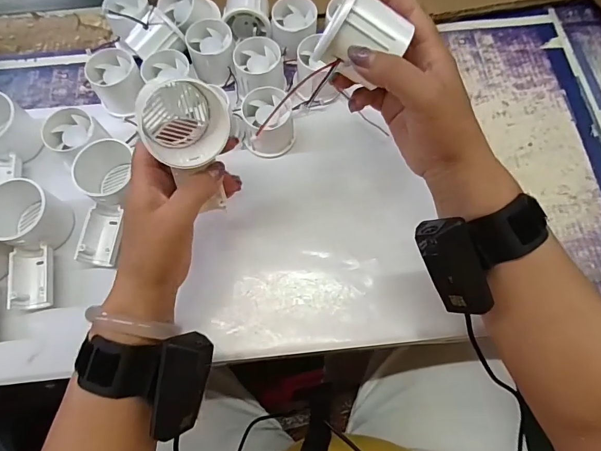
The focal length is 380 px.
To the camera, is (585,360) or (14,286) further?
(14,286)

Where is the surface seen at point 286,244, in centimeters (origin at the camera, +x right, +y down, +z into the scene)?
(-1.5, 1.8, 37.9)

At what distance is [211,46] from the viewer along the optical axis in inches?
16.33

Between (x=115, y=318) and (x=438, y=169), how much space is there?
0.255 metres

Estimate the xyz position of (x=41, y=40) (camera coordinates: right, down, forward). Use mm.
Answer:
(-329, -234, 465)

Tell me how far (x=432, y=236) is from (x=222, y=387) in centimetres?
42.1

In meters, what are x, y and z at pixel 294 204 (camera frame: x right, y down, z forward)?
(-0.007, -0.021, 0.385)

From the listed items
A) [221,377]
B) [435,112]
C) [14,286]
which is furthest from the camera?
[221,377]

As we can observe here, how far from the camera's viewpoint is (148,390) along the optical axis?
0.875 feet

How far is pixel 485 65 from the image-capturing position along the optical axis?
0.450m

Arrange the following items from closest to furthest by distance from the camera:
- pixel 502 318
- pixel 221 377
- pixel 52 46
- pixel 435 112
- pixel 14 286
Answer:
pixel 435 112 → pixel 502 318 → pixel 14 286 → pixel 52 46 → pixel 221 377

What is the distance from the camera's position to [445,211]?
0.293m

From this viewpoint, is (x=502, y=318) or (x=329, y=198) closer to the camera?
(x=502, y=318)

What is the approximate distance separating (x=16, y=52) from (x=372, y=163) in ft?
1.511

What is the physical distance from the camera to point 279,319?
35.9 cm

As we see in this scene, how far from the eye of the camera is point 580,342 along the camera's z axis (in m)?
0.263

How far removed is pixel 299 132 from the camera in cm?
42.1

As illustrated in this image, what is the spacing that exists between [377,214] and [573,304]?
172 mm

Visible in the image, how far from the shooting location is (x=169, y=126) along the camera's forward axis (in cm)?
29.4

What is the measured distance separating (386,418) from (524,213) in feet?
1.048

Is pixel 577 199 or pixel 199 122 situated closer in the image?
pixel 199 122

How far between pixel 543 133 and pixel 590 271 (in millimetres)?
152

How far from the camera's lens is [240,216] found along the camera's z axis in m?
0.376
